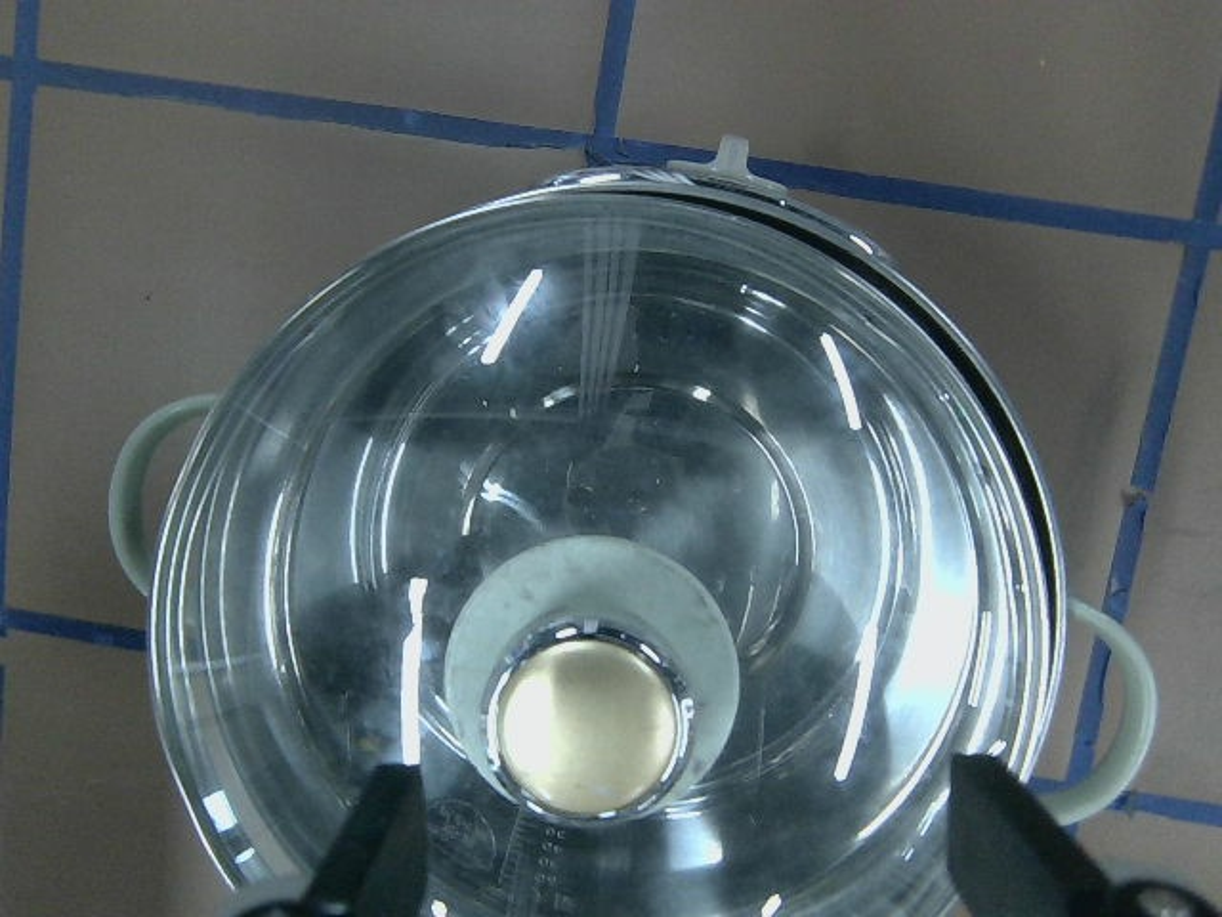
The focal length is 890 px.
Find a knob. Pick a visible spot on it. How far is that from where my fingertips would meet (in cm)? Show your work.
Where the fingertips would meet: at (680, 778), depth ≈ 16.0 cm
Knob: at (590, 717), depth ≈ 18.3 cm
Ahead = object depth - fingertip depth = 18.3 - 16.0 = 2.3 cm
Right of the fingertips ≈ -1.7 cm
Down from the fingertips ≈ -0.4 cm
Total distance = √(ahead² + right² + down²) = √(2.3² + (-1.7)² + (-0.4)²) = 2.9 cm
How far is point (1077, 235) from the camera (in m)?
0.352
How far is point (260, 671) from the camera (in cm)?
25.7
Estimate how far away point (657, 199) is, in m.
0.225
